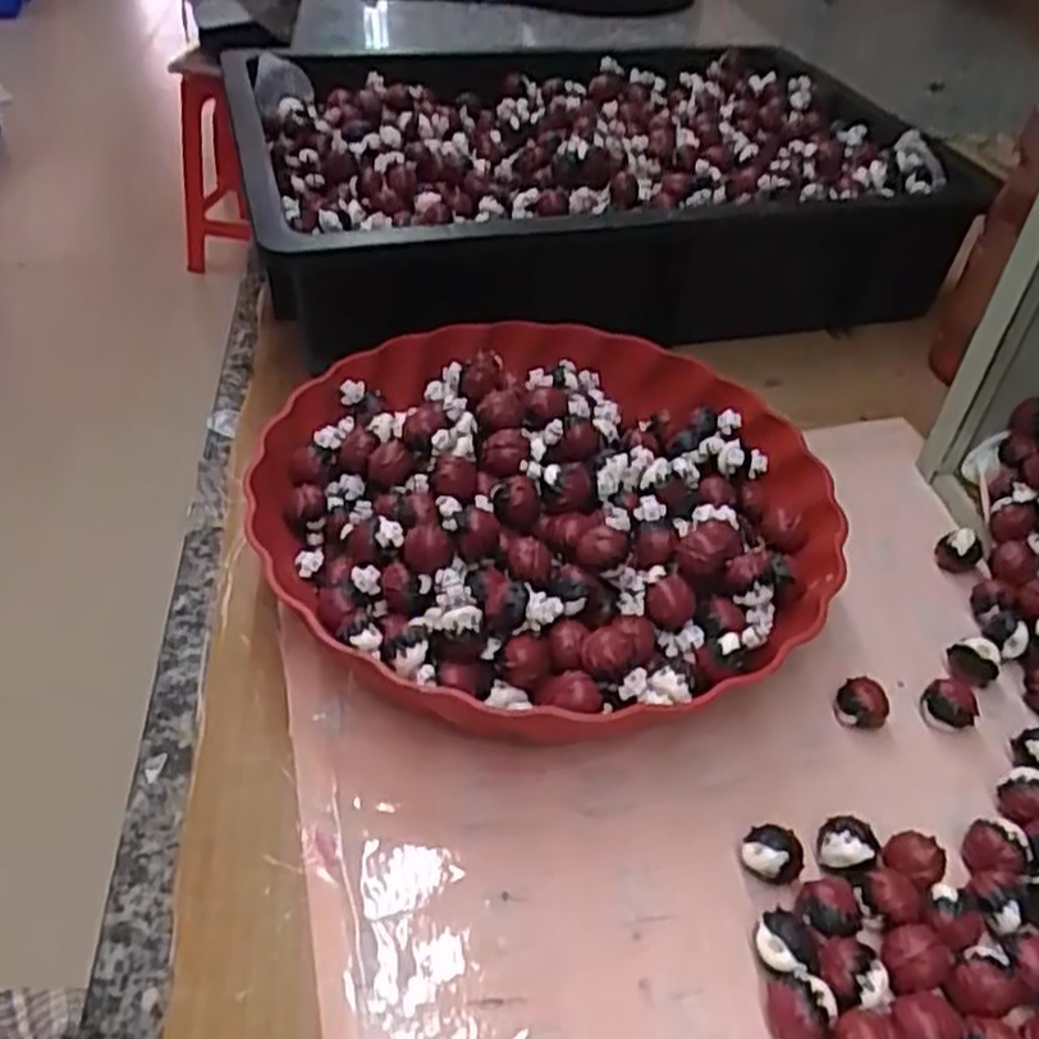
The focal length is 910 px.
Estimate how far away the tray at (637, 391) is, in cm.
40.2
